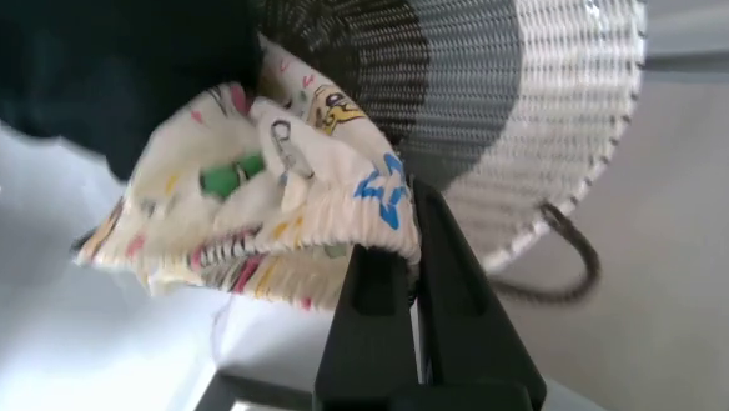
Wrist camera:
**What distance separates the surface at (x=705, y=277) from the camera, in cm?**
76.7

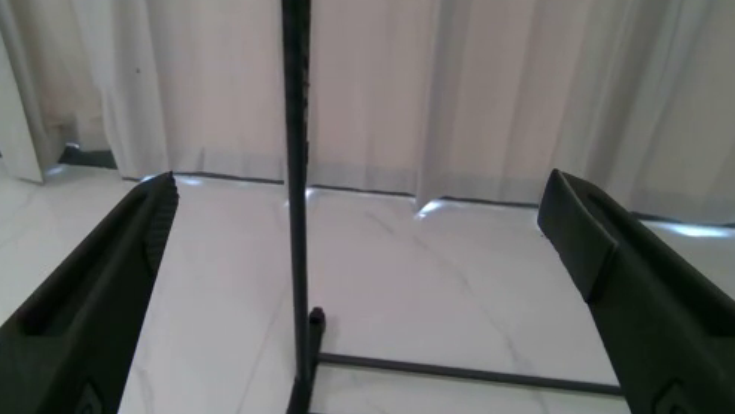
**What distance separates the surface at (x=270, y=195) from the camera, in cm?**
150.3

